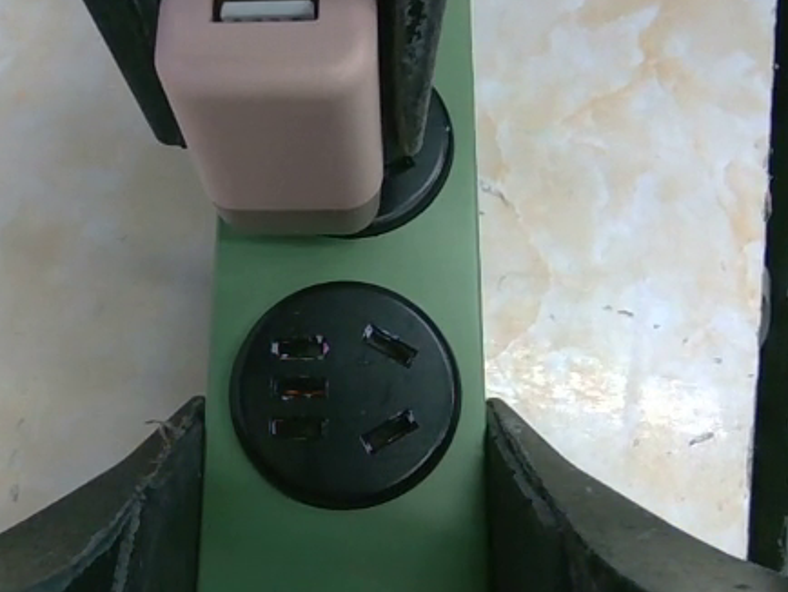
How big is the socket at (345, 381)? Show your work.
Physical size ~ 3.6 cm
Edges: (345, 282), (345, 509)
Size in pixels = 509 - 282 = 227 px
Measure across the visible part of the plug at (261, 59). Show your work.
Physical size ~ 2.5 cm
Edges: (155, 59), (376, 59)
Size in pixels = 376 - 155 = 221 px
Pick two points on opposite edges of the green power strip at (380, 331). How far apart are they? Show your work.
Physical size ~ 4.4 cm
Edges: (213, 331), (482, 331)
Size in pixels = 482 - 213 = 269 px
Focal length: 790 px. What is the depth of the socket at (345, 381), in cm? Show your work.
Depth = focal length * physical size / size in pixels = 790 * 3.6 / 227 = 12.5 cm
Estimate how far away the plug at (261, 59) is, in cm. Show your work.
Depth = focal length * physical size / size in pixels = 790 * 2.5 / 221 = 8.9 cm
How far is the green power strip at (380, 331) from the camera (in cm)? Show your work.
Depth = focal length * physical size / size in pixels = 790 * 4.4 / 269 = 12.9 cm
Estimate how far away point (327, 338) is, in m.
0.126
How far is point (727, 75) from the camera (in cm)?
20.3
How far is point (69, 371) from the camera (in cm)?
17.1
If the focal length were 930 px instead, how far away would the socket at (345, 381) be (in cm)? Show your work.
Depth = focal length * physical size / size in pixels = 930 * 3.6 / 227 = 14.7 cm
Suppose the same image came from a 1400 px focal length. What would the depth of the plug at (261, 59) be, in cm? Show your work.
Depth = focal length * physical size / size in pixels = 1400 * 2.5 / 221 = 15.8 cm
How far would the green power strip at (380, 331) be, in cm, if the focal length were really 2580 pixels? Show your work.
Depth = focal length * physical size / size in pixels = 2580 * 4.4 / 269 = 42.2 cm
